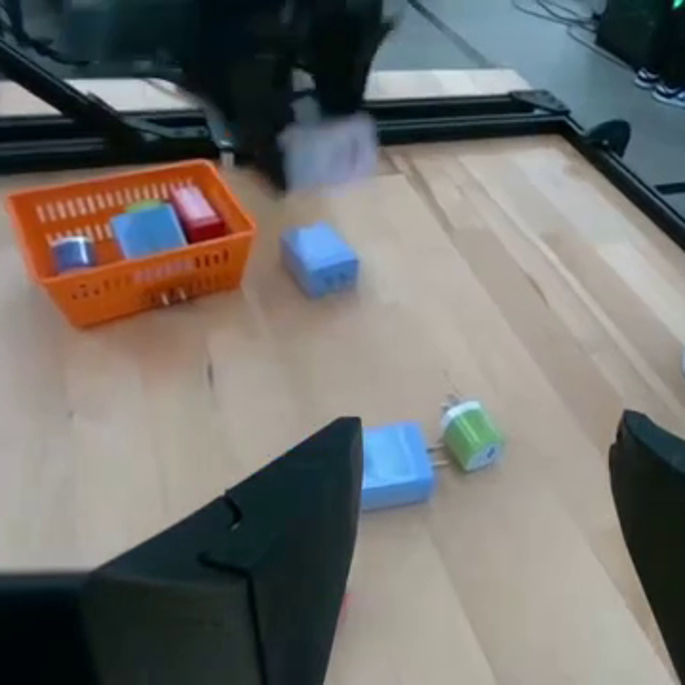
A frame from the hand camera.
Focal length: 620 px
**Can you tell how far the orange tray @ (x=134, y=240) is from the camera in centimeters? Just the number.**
44.4

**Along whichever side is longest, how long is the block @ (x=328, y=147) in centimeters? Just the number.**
5.0

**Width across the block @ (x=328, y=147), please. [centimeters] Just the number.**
3.2

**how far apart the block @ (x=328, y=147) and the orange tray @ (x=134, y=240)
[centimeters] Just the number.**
21.9

